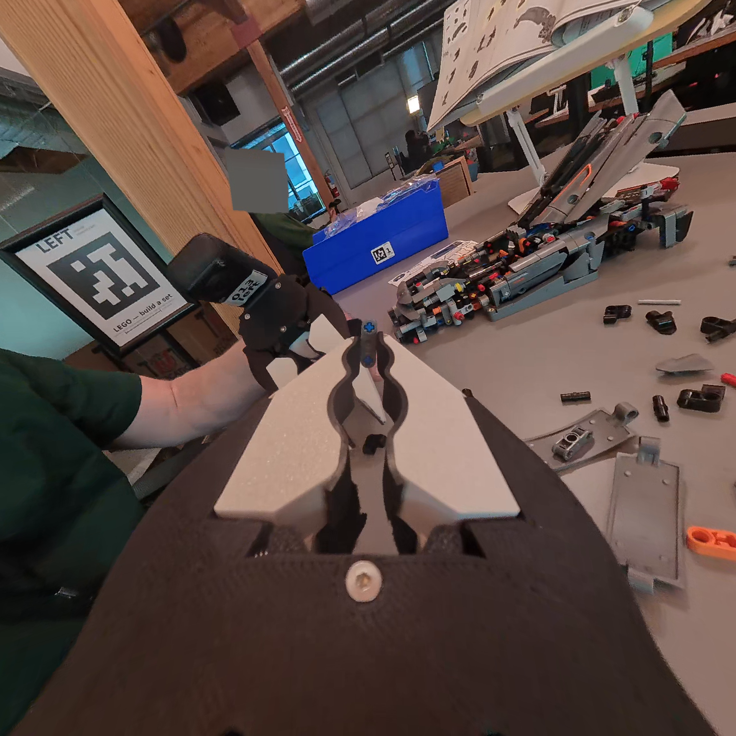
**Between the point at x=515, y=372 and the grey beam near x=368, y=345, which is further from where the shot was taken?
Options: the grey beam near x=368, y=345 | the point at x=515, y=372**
the point at x=515, y=372

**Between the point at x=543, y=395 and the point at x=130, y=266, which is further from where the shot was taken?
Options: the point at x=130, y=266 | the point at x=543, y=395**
the point at x=130, y=266

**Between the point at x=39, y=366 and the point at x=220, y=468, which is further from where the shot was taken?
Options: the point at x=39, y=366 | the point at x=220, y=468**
the point at x=39, y=366

